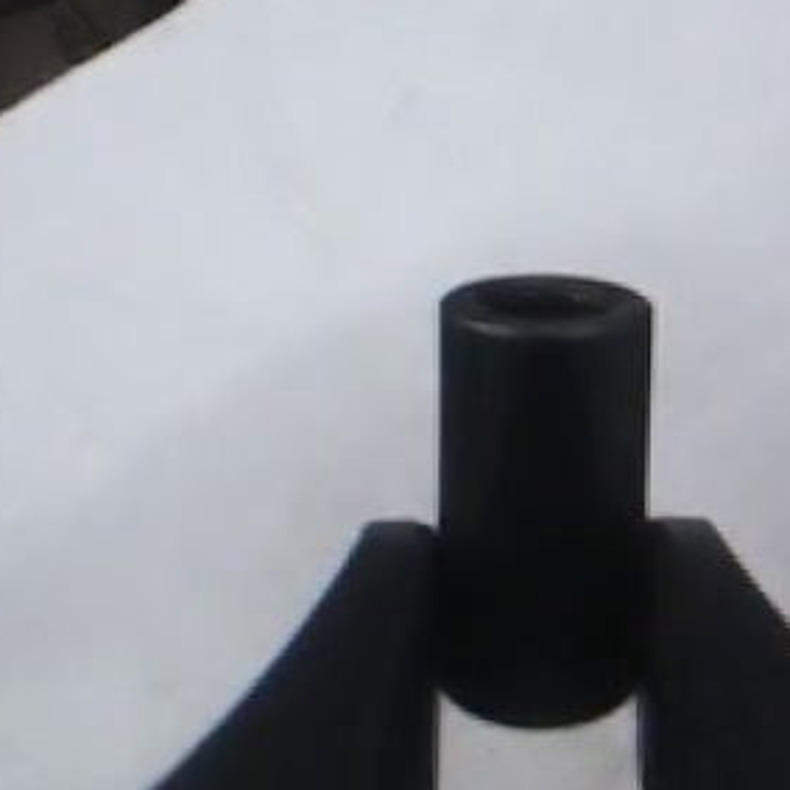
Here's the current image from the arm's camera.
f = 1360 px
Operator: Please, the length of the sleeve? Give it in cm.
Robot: 3.6 cm
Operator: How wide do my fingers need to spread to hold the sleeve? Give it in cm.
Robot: 1.7 cm
